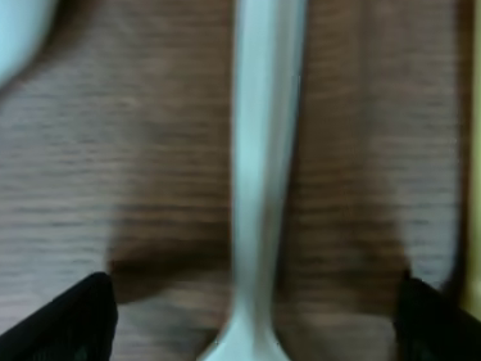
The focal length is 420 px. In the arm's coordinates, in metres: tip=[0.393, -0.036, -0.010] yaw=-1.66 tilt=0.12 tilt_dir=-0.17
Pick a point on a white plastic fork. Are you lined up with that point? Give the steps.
White plastic fork: pixel (245, 352)
Spot straight below the gripper: (253, 288)
Offset right in the image ≈ -0.003 m
Offset up in the image ≈ -0.015 m
Image right, in the arm's axes = (cos(yaw), sin(yaw)) = (cos(-1.66), sin(-1.66)) = (-0.089, -0.996)
Image up, in the arm's axes = (-sin(yaw), cos(yaw)) = (0.996, -0.089)
Move = offset right * image right + offset up * image up = -0.003 * (-0.089, -0.996) + (-0.015) * (0.996, -0.089) = (-0.015, 0.004) m
Goal = tip + move = (0.393, -0.036) + (-0.015, 0.004) = (0.378, -0.032) m
Distance to move = sqrt((-0.015)^2 + 0.004^2) = 0.016 m
Lined up (within 0.02 m)? 0.016 < 0.02, so yes
